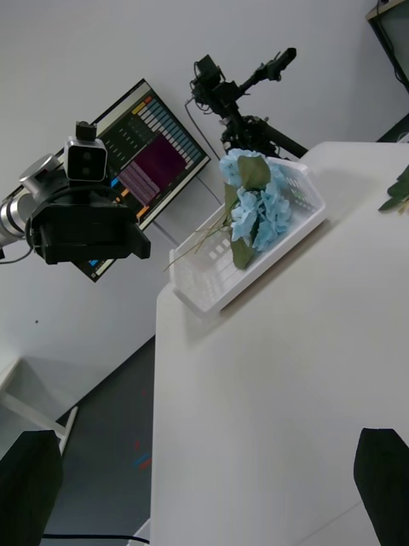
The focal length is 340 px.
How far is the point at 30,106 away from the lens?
6.719 ft

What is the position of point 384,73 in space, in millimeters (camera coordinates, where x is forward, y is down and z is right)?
(2264, -1370, 1262)

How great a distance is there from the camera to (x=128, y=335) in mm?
2846

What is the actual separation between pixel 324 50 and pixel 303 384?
2437mm

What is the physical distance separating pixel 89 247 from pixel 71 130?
2071 millimetres

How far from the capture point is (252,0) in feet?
6.551

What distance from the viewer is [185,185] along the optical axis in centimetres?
216.1

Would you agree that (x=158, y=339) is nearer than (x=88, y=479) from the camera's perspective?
Yes

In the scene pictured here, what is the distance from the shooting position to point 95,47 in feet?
6.487

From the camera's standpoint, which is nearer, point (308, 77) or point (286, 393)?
point (286, 393)

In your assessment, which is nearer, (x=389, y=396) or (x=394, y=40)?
(x=389, y=396)

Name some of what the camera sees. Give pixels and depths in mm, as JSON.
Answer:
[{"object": "fluffy pale blue flowers", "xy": [256, 210], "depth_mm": 737}]

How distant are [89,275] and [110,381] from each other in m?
1.378

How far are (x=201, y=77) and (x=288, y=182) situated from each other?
0.448m

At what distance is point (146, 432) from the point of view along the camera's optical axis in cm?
200.8

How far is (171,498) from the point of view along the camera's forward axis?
47.1cm

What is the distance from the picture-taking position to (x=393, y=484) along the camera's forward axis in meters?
0.081

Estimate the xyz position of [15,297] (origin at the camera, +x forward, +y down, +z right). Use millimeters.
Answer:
(2582, 179, -1430)
